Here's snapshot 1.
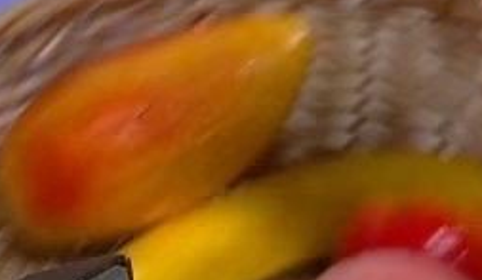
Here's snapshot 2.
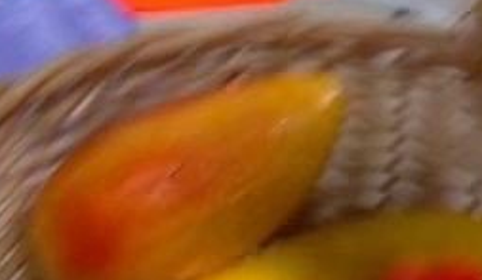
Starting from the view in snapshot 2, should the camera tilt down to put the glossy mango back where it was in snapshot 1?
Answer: Yes
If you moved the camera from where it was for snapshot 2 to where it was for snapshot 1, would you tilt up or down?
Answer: Down
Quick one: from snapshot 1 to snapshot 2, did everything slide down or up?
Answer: Down
